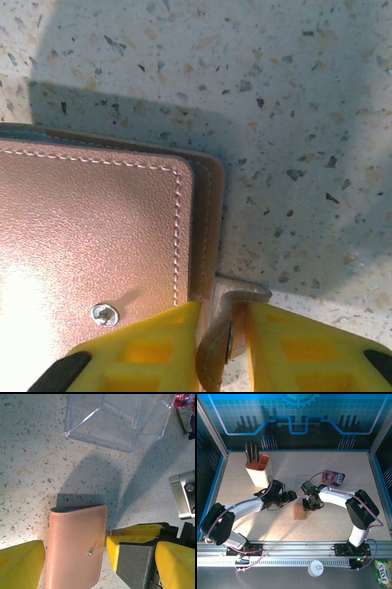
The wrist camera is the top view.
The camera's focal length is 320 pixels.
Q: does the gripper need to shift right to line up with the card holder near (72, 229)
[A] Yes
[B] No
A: [B] No
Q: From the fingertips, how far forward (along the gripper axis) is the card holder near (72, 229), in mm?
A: 8 millimeters
